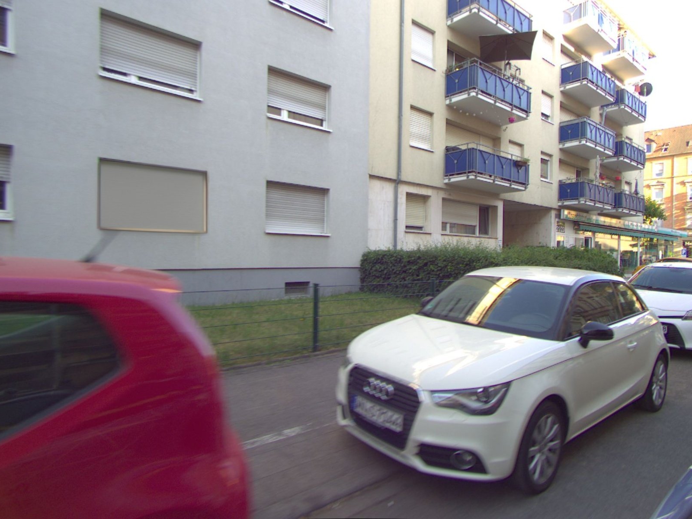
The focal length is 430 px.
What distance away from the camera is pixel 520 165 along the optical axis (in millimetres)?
16105

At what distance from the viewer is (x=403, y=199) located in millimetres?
14089

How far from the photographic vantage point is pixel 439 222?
15293mm

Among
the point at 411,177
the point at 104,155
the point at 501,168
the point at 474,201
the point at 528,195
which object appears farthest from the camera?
the point at 528,195

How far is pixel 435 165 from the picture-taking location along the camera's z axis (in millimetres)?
14937

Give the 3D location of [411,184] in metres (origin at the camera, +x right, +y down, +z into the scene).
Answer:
(2.20, -2.41, 14.33)

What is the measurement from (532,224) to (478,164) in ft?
28.9

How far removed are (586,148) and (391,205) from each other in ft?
44.5

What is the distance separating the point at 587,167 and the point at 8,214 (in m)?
25.1

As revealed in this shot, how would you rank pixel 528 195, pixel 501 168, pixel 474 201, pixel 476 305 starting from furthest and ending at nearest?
pixel 528 195
pixel 474 201
pixel 501 168
pixel 476 305

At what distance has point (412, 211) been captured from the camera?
14.8 m

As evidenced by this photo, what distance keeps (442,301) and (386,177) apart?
9843 millimetres

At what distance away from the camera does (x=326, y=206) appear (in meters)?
12.2

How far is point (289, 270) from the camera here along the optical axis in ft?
37.3

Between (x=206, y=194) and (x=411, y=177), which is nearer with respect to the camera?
(x=206, y=194)

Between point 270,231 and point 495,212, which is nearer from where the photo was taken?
point 270,231

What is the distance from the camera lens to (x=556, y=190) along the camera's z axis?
20556 millimetres

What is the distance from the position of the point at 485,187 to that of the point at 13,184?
14462 millimetres

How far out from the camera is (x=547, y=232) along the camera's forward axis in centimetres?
2095

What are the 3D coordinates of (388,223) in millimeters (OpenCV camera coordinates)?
(1385, -1107, 13730)

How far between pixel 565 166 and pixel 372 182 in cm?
1383

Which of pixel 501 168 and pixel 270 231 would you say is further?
pixel 501 168

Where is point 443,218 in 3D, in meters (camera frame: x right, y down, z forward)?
(3.68, -1.47, 15.95)
